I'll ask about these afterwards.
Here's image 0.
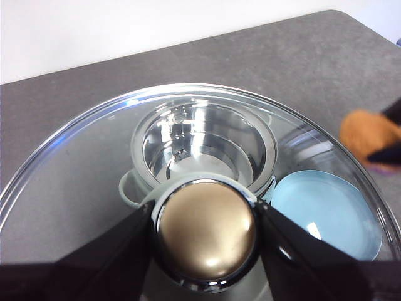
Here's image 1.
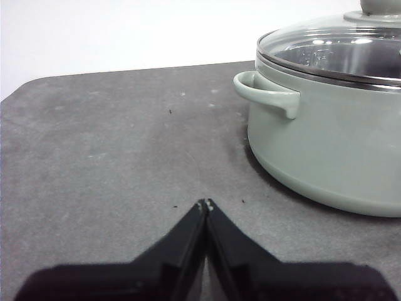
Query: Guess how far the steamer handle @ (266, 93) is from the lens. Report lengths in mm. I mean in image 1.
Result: 241 mm
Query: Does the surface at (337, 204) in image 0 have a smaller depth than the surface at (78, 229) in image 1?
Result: no
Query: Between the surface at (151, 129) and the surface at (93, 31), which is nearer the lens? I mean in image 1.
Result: the surface at (151, 129)
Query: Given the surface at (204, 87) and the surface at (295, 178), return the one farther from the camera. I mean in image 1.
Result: the surface at (204, 87)
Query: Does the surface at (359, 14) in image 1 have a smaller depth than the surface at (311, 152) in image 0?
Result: no
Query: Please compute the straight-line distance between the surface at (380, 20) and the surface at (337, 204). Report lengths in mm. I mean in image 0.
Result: 949 mm
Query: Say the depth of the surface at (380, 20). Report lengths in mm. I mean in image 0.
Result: 1117 mm
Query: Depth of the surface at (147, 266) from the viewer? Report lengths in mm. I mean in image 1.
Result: 57 mm
